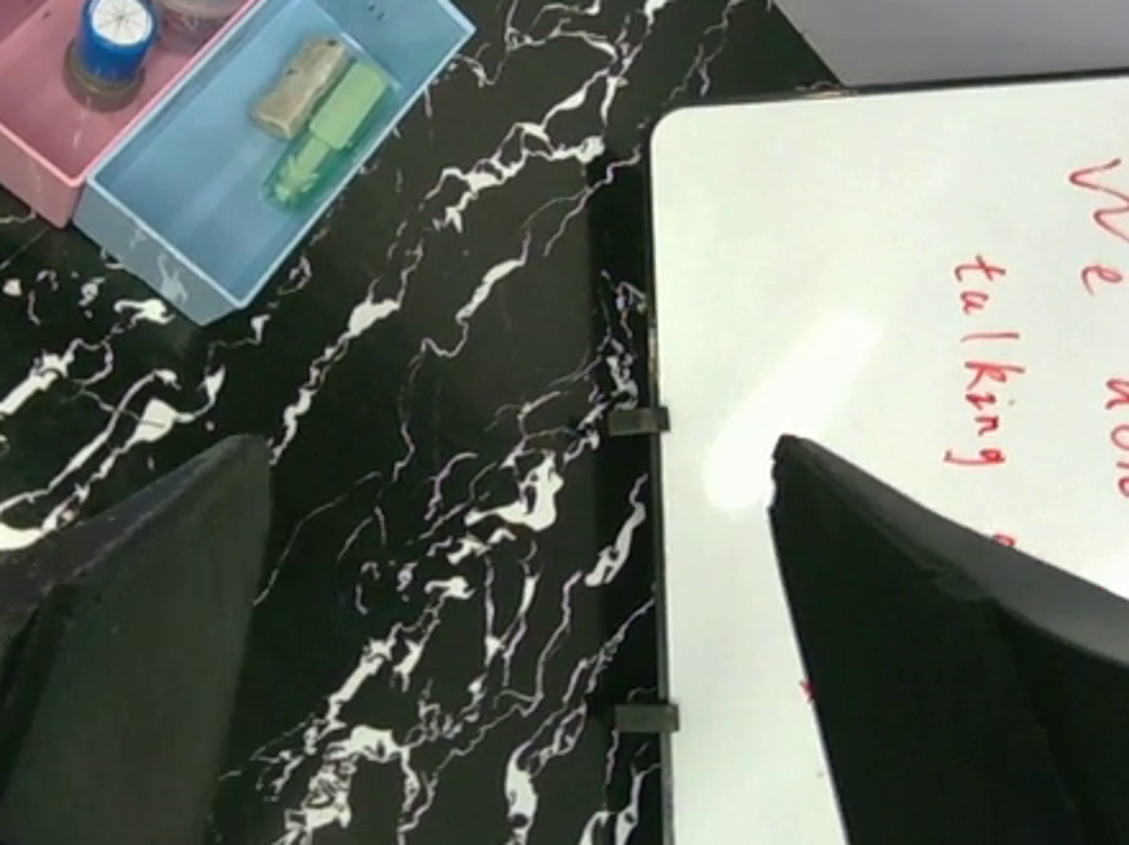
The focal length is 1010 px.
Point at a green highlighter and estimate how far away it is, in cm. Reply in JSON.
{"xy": [352, 101], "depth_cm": 47.8}
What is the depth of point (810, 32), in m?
0.646
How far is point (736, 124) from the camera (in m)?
0.534
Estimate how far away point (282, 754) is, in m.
0.432
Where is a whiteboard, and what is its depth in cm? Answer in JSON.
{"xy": [989, 293], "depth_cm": 49.8}
